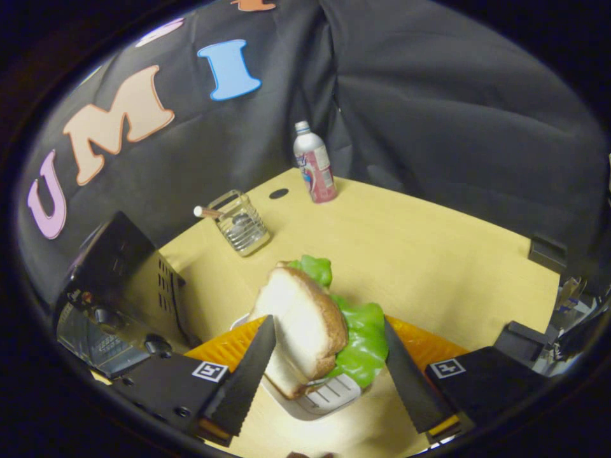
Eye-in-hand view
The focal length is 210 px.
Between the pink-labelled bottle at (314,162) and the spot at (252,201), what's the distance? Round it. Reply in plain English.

About 26 centimetres apart.

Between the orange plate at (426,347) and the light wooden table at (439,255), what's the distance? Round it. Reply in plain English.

About 21 centimetres apart.

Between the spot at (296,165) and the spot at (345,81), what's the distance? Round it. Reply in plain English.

About 46 centimetres apart.

